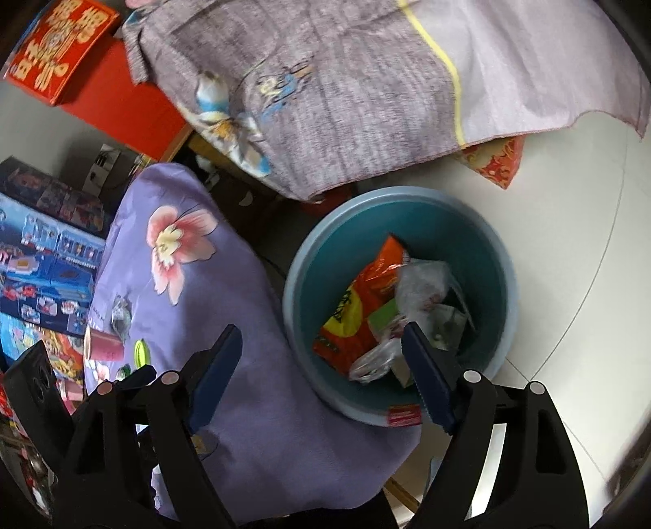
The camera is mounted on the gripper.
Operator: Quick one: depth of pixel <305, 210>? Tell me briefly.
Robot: Maybe 766 mm.
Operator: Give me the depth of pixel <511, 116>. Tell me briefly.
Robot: About 237 mm from the camera.
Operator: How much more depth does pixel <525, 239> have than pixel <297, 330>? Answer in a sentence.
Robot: My estimate is 245 mm.
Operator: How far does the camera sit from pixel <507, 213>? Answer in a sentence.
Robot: Its depth is about 543 mm.
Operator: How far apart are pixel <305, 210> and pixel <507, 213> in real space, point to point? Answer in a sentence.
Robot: The distance is about 607 mm.
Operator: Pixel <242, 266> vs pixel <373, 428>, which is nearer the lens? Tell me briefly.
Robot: Pixel <373, 428>, by the look of it.
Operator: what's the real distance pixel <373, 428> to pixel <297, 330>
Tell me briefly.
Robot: Looks like 132 mm.
